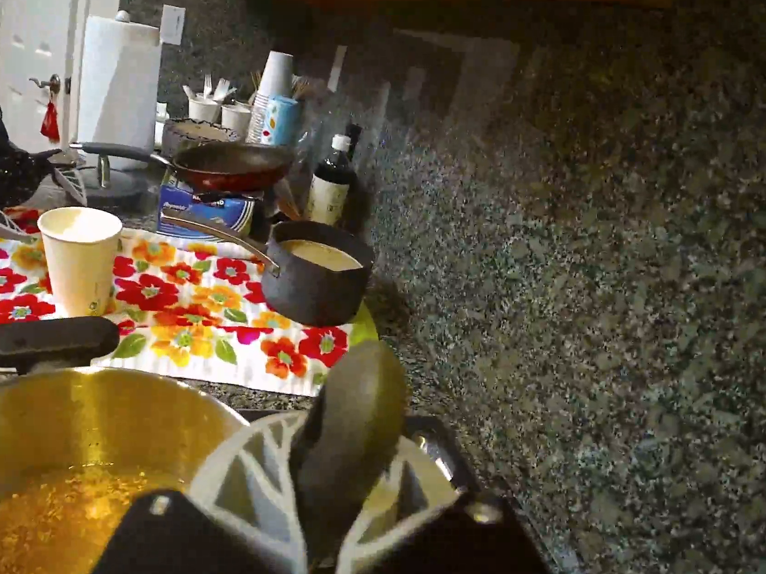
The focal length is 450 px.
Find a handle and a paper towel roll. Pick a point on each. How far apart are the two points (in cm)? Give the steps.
Handle: pixel (44, 343), depth ≈ 26.2 cm
Paper towel roll: pixel (121, 53), depth ≈ 76.9 cm
Offset in the image plane ≈ 51.7 cm
Depth offset = 76.9 - 26.2 = 50.7 cm
Distance = √(offset in the image plane² + depth offset²) = √(51.7² + 50.7²) = 72.4 cm
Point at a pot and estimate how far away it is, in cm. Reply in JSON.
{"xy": [35, 425], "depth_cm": 22.8}
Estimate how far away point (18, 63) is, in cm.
157.3
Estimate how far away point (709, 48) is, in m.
0.270
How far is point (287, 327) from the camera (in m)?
0.581
